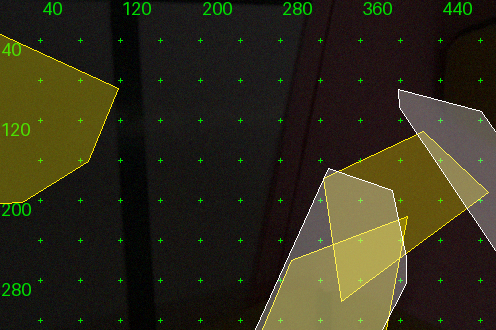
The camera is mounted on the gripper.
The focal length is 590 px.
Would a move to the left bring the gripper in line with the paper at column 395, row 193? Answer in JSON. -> {"answer": false}
